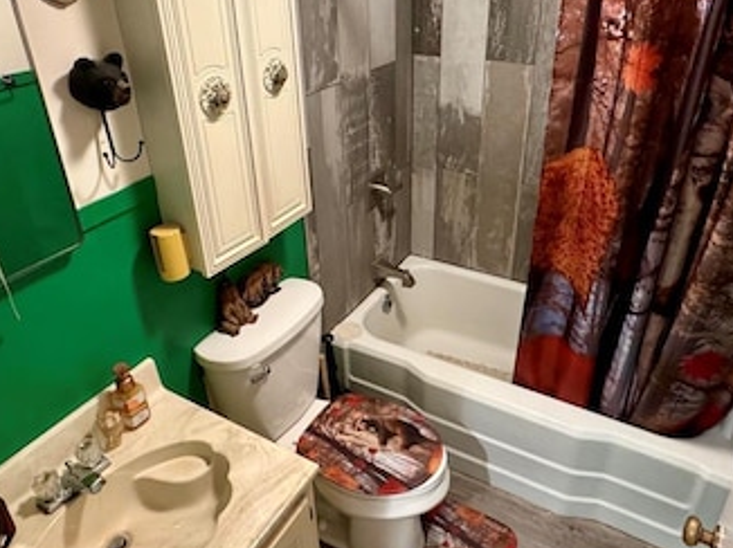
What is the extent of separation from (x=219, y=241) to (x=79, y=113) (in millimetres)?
410

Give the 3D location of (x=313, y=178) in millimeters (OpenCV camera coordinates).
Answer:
(-165, -317, 1796)

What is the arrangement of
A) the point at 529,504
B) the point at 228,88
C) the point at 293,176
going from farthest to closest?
the point at 529,504, the point at 293,176, the point at 228,88

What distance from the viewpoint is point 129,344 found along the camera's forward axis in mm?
1408

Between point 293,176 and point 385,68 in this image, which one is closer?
point 293,176

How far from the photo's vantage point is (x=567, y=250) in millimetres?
1819

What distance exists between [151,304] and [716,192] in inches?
58.5

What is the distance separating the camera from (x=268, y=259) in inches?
68.1

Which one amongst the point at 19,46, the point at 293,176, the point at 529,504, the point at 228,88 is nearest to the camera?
the point at 19,46

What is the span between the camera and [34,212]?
1.12m

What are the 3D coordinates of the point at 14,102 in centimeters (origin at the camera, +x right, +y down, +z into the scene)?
(-64, -32, 103)

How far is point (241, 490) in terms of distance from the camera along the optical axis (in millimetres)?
1211

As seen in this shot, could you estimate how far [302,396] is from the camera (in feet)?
5.85

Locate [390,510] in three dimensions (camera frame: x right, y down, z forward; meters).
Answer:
(0.07, 0.62, 1.56)

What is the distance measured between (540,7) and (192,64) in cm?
130

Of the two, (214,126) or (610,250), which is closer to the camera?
(214,126)

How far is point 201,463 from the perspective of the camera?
1.33 metres

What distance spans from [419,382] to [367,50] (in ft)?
3.81

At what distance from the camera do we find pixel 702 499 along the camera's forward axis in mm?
1680

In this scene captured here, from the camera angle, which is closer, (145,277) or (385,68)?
(145,277)

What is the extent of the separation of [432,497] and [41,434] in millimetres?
970

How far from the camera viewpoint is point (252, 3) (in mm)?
1262

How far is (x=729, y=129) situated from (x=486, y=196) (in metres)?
1.03
